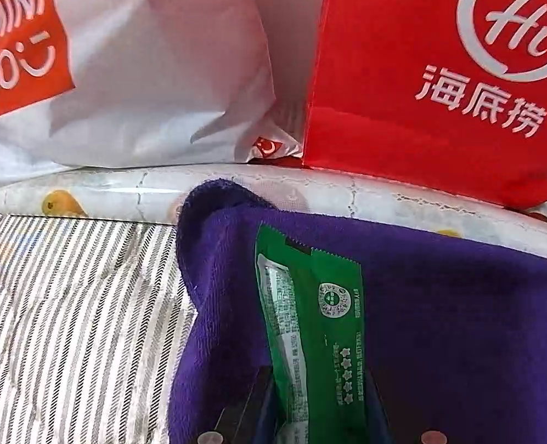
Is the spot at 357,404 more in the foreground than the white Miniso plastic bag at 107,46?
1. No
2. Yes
2
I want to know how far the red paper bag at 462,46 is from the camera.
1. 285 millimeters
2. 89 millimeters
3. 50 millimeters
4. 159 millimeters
4
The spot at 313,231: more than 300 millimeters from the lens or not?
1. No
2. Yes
1
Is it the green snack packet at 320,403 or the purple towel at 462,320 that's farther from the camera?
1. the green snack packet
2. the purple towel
2
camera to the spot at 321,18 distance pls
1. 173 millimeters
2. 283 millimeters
1
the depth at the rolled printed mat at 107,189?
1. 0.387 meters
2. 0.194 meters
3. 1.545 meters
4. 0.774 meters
2
